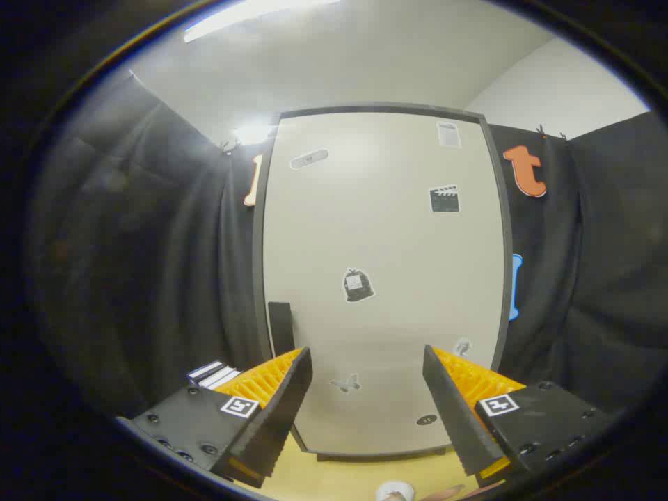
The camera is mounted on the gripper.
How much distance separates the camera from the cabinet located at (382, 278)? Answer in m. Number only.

0.275

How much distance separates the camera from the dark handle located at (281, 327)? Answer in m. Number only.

0.267

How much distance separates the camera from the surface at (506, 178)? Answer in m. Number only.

0.613

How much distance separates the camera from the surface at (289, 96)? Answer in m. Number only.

1.524

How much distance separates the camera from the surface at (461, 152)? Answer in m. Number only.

0.266

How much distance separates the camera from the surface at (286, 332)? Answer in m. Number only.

0.266

